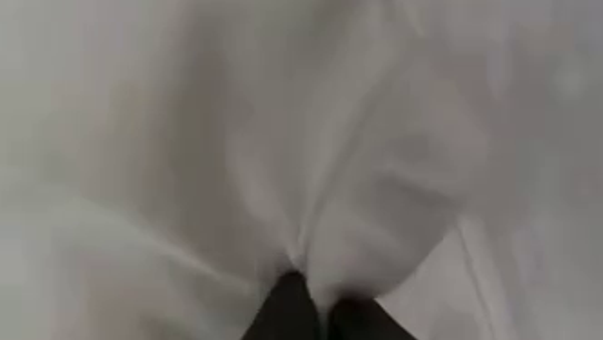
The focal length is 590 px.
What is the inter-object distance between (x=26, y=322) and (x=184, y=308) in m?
0.030

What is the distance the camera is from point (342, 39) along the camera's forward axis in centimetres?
9.8

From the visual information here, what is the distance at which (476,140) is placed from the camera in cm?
10.6

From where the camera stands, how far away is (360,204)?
0.106m

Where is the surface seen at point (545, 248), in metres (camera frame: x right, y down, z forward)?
(0.047, 0.015, 0.116)

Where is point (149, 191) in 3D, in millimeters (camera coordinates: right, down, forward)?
(-26, 4, 100)

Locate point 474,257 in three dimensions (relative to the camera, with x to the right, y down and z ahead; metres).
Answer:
(0.033, 0.017, 0.115)

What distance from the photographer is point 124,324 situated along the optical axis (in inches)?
4.22

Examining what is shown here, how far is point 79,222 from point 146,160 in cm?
1.6

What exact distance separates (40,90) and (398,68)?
5.8 centimetres

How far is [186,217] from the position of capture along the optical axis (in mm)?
103

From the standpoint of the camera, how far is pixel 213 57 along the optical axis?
0.316 feet

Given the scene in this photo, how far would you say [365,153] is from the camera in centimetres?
10.3

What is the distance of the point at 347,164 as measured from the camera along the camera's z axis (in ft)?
0.340

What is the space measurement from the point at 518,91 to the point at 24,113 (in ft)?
0.272

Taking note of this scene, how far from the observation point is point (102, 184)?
9.9 cm
